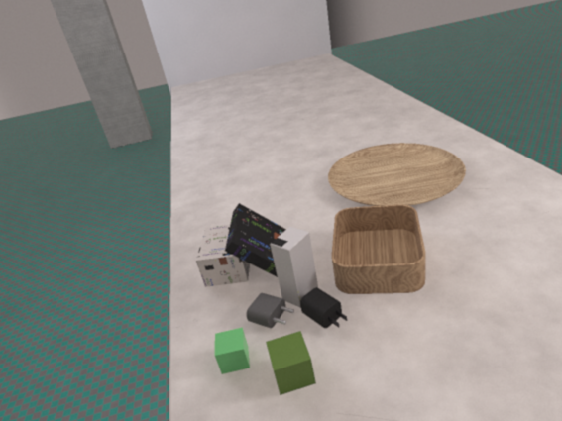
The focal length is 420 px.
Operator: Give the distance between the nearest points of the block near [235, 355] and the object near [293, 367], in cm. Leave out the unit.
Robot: 2.4
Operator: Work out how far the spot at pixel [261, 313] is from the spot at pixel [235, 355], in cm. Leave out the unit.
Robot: 6.4
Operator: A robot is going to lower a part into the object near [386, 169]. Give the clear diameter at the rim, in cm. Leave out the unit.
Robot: 22.8
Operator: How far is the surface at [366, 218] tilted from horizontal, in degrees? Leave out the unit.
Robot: 90
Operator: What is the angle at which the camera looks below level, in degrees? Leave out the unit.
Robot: 31
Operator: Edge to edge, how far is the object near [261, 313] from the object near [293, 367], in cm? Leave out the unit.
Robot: 4.2
